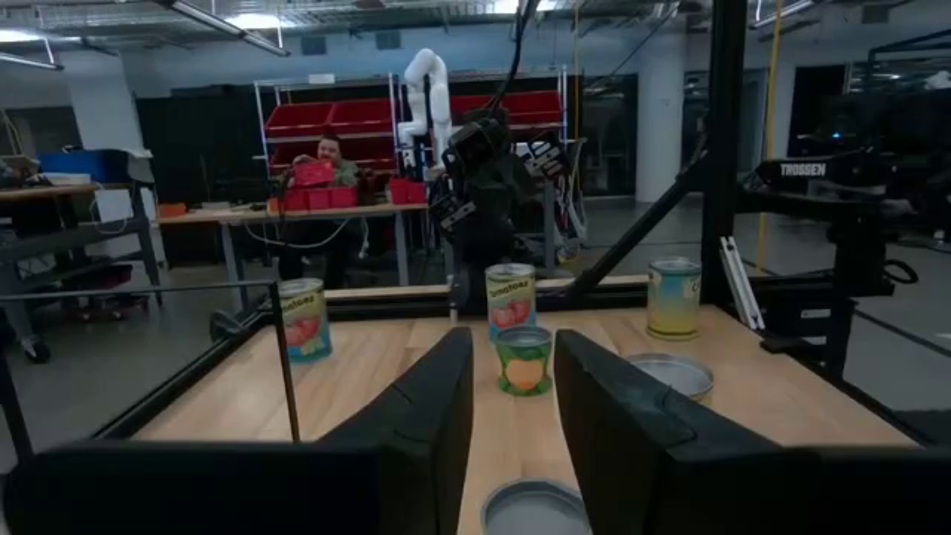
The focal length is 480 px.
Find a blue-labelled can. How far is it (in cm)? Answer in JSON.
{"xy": [675, 272], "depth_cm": 63.1}
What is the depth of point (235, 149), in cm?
405.4
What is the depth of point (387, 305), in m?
0.82
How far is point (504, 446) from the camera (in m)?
0.43
